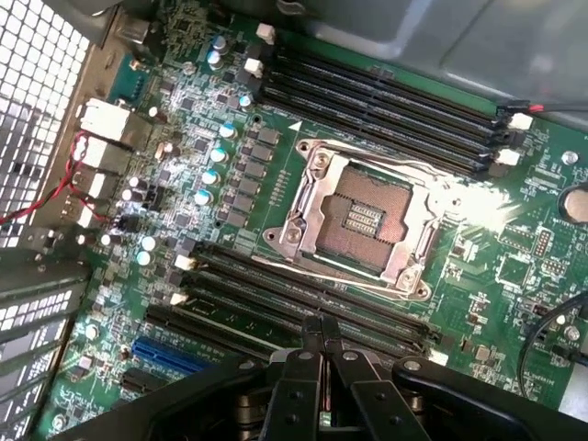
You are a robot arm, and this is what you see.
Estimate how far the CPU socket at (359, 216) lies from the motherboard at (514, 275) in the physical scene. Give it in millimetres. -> Just about 95 millimetres.
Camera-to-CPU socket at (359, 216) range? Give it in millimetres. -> Roughly 210 millimetres from the viewpoint.
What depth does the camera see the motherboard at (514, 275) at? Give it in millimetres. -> Somewhere near 206 millimetres.
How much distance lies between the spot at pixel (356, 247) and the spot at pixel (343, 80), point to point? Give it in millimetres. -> ~98 millimetres
